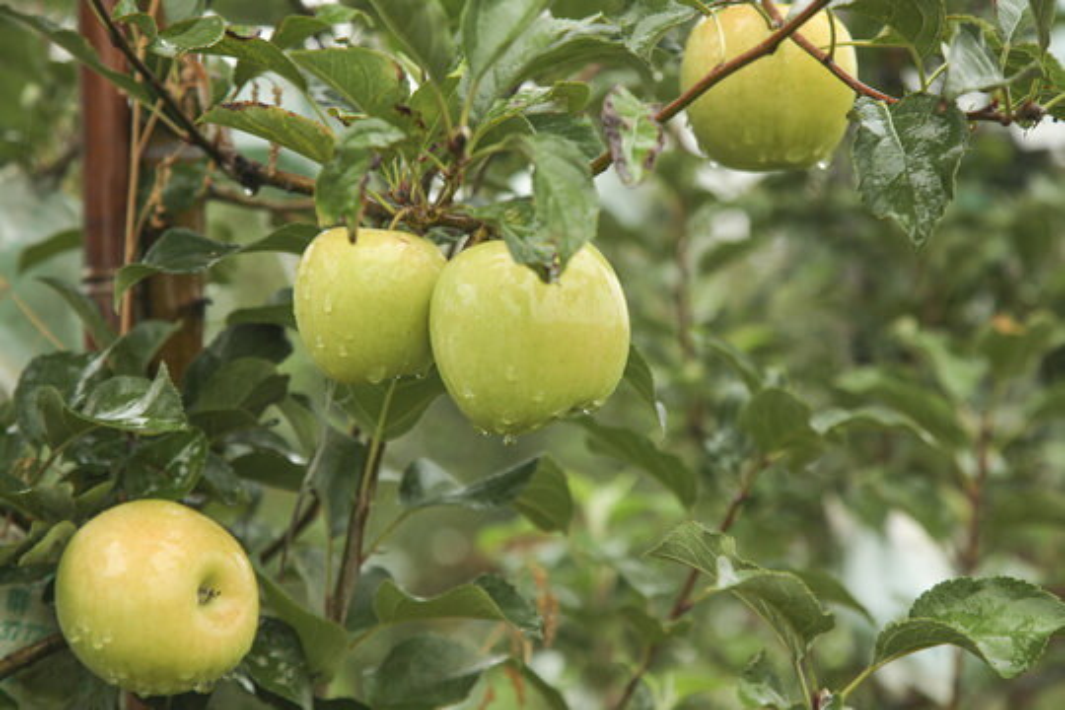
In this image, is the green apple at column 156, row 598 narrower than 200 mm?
Yes.

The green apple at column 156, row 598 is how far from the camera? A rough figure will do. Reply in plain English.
Its depth is about 602 mm.

